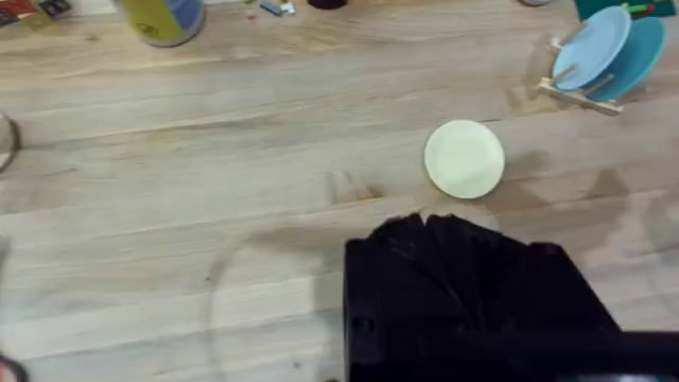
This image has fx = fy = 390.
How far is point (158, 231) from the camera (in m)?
0.516
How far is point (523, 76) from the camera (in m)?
0.584
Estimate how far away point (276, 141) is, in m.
0.546
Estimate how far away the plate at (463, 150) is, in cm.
55.8
